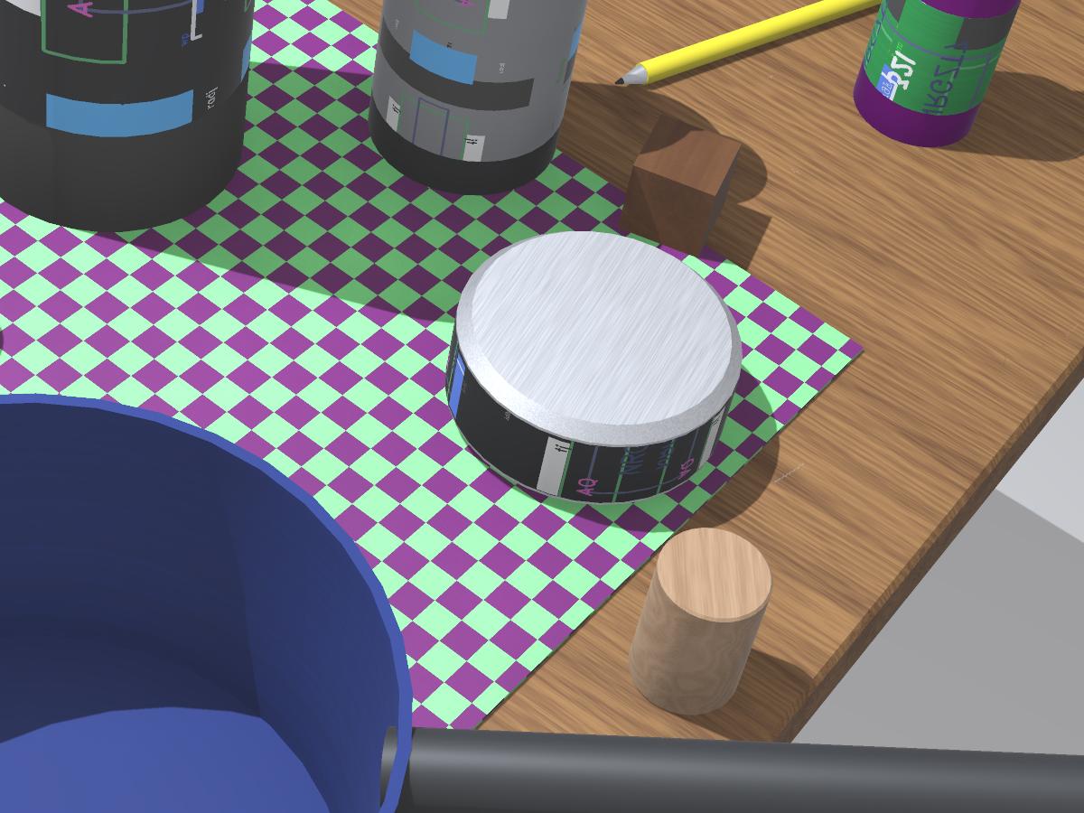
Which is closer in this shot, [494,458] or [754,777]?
[754,777]

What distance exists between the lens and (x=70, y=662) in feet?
2.07

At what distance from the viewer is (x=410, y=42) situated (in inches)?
29.14

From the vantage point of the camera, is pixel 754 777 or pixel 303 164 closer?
pixel 754 777

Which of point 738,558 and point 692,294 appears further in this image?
point 692,294

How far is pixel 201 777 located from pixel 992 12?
368 mm

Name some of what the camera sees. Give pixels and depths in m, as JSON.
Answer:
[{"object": "block", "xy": [678, 185], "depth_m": 0.755}, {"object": "can", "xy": [592, 367], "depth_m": 0.686}]

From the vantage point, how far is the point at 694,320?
0.70 metres

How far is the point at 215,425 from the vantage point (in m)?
0.70

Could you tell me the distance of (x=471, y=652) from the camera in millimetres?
657

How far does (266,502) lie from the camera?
57.1cm

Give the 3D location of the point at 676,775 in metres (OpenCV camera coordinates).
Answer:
(0.029, 0.079, 0.514)

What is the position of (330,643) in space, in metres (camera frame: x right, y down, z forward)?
(-0.051, 0.057, 0.579)

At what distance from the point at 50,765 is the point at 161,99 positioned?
0.678 feet

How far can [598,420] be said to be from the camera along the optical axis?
0.67 meters

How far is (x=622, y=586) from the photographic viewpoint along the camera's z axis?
68.2 cm

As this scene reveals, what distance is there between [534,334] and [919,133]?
201mm

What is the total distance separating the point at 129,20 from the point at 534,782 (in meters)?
0.28
